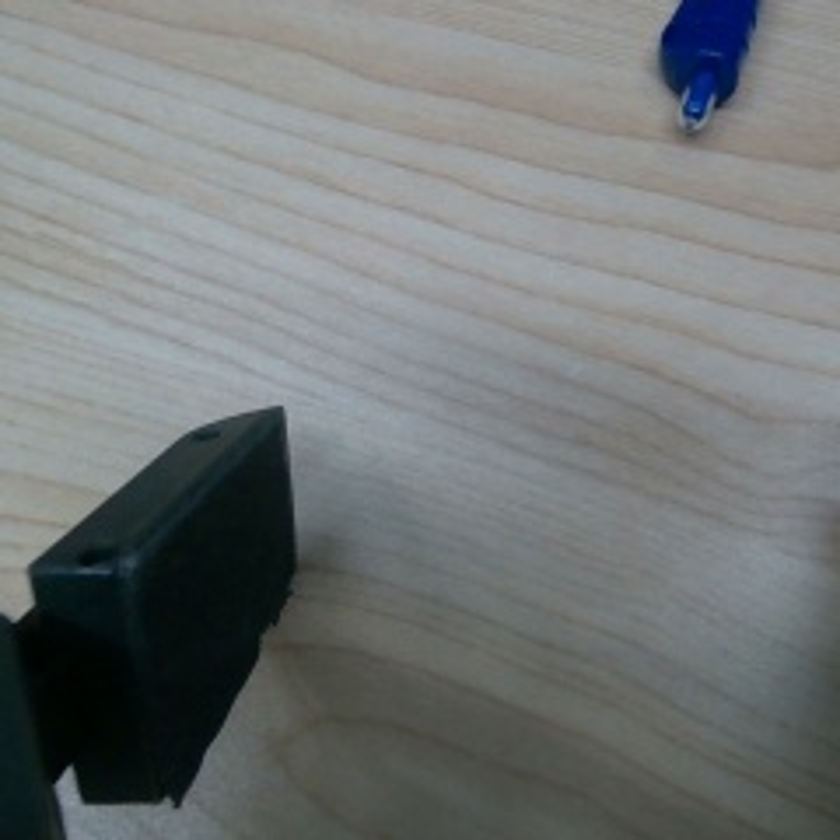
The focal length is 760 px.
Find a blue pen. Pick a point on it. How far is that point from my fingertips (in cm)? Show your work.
Where the fingertips would meet: pixel (577, 463), depth ≈ 11.2 cm
Blue pen: pixel (715, 43), depth ≈ 13.6 cm
Forward = object depth - fingertip depth = 13.6 - 11.2 = 2.4 cm
Right of the fingertips ≈ 2.7 cm
Down from the fingertips ≈ -7.4 cm
Straight-line distance = √(forward² + right² + down²) = √(2.4² + 2.7² + (-7.4)²) = 8.2 cm
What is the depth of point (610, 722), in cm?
9.7
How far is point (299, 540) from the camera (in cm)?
10.7
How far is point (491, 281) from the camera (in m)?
0.12
